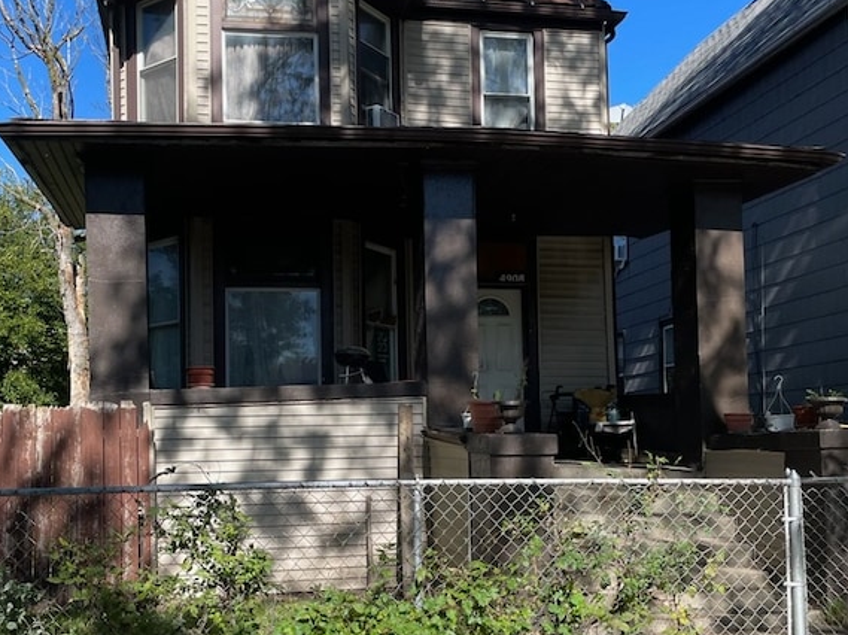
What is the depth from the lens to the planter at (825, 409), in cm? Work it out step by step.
Edges: (806, 401), (847, 401)
Real span across the line of sight ≈ 36.3 cm
Apparent span = 847 − 806 = 41 px
Focal length ≈ 910 px
Depth = focal length × real span / apparent span = 910 × 36.3 / 41 = 805.7 cm
